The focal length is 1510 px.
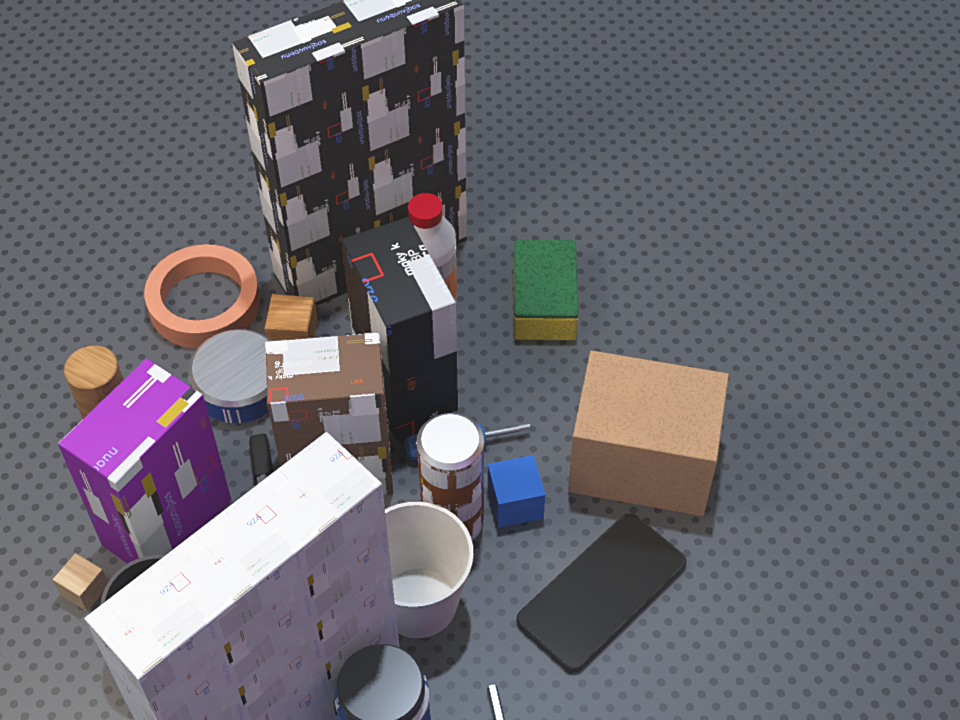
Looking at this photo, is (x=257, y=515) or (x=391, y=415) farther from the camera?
(x=391, y=415)

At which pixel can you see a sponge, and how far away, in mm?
(545,290), 1387 mm

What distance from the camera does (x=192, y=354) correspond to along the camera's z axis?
1.395m

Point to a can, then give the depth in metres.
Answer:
[232, 375], 1.339 metres

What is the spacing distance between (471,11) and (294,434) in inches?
25.41

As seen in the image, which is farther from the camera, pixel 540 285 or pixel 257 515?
pixel 540 285

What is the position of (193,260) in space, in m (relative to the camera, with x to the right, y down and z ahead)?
(-0.273, -0.095, 1.433)

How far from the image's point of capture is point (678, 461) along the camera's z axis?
123.3 cm

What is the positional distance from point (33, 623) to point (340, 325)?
0.386 m

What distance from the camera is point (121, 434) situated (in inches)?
45.26

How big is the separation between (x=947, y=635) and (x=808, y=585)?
0.117m

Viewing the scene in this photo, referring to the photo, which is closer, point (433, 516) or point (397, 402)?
point (433, 516)

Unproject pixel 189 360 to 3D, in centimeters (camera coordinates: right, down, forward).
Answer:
(-26.8, 0.0, 139.1)

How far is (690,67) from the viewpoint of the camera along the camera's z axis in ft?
5.286

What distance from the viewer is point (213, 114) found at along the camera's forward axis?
1.572 meters

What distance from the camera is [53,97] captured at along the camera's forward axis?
158.6 centimetres

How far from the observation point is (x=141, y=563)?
1.180m

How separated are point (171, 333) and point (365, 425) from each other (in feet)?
0.887

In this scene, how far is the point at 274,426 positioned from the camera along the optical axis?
3.947ft
